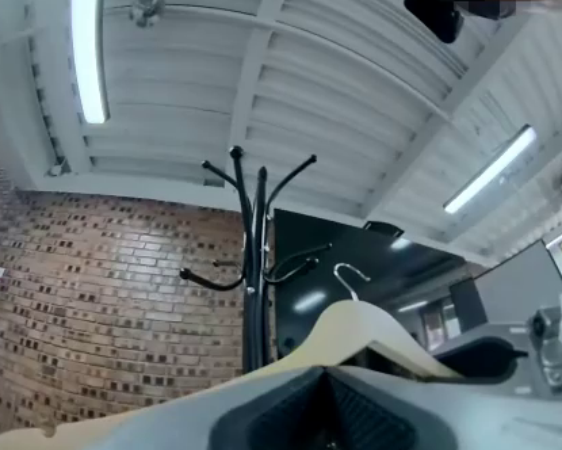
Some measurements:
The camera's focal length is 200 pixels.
The distance between the lens and the surface at column 350, row 79 is 1.29 meters.
The range from the camera to the surface at column 461, row 217 is 2.26 meters.
The camera's distance to the surface at column 359, row 134 comes out to 1.61 meters.
Along the camera's viewing axis, the surface at column 152, row 349 is 0.91 meters out.
The depth of the surface at column 229, row 199 is 1.75 meters.
